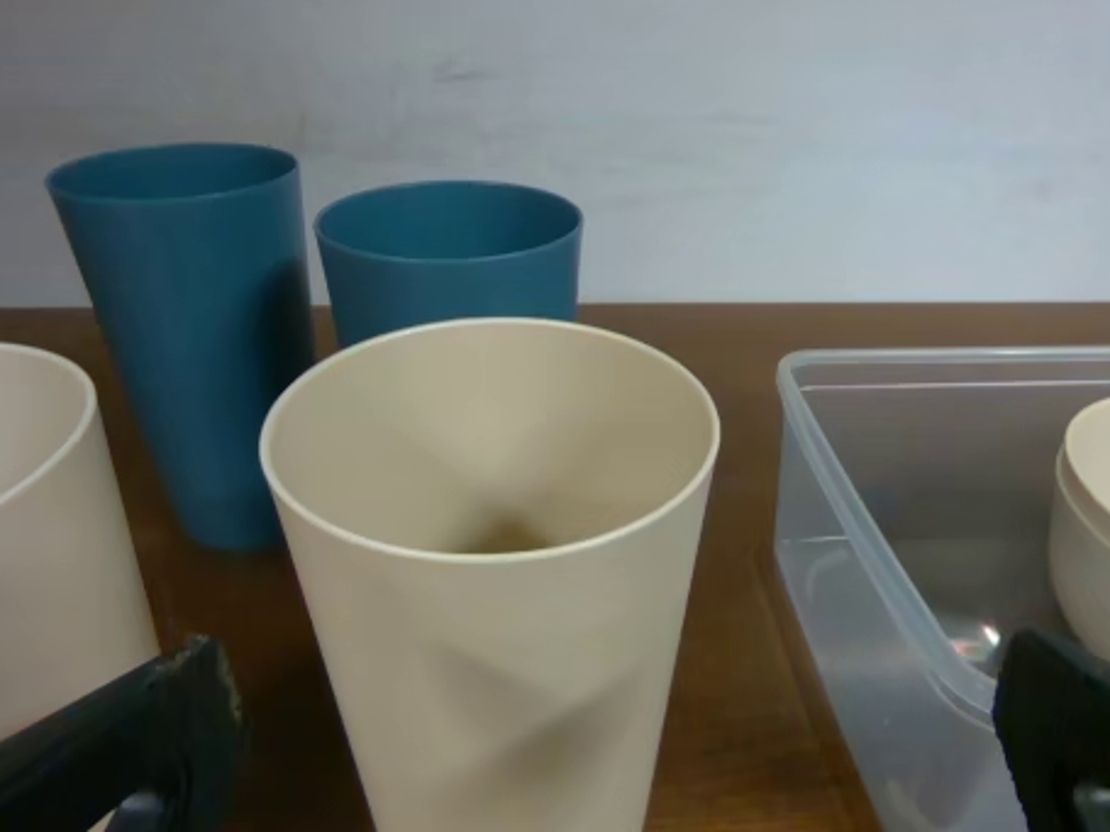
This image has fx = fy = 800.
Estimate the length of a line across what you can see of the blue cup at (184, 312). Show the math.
Physical size ~ 17.8 cm
Opposite edges: (170, 147), (205, 544)
Apparent size = sqrt((205 - 170)**2 + (544 - 147)**2) = 399 px
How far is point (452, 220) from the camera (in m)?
0.314
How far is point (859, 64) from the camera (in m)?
0.584
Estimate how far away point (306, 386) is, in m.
0.167
